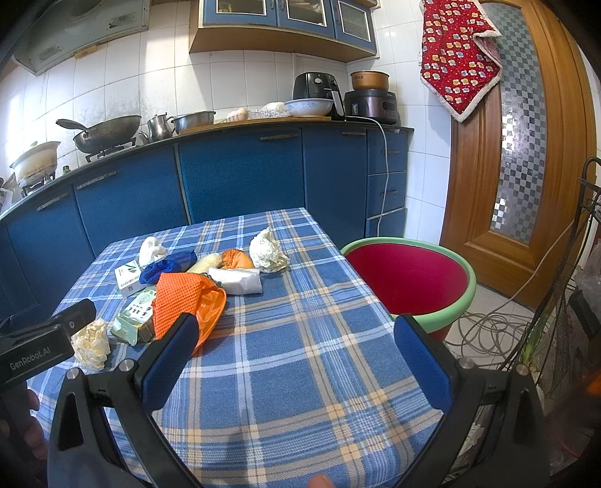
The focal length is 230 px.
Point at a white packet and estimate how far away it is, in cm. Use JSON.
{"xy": [236, 282], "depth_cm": 27.8}
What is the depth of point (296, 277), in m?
0.315
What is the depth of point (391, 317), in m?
0.231
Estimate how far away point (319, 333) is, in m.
0.221
